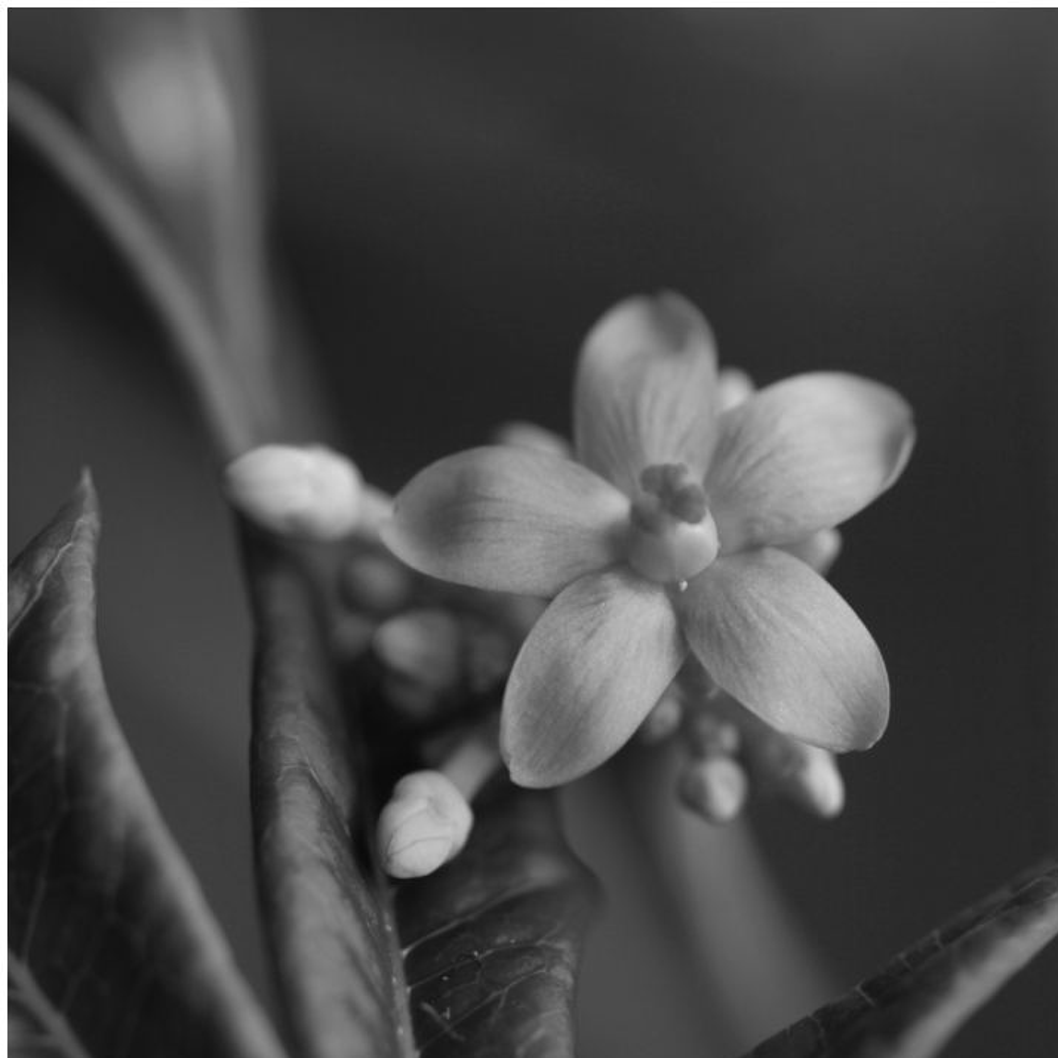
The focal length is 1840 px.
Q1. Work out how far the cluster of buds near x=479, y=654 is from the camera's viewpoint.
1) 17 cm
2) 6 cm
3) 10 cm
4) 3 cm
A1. 2

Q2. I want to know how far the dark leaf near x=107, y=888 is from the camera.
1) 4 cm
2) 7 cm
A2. 1

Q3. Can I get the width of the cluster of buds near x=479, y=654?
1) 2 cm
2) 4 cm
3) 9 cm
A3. 1

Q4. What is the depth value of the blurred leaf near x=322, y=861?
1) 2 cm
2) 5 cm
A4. 2

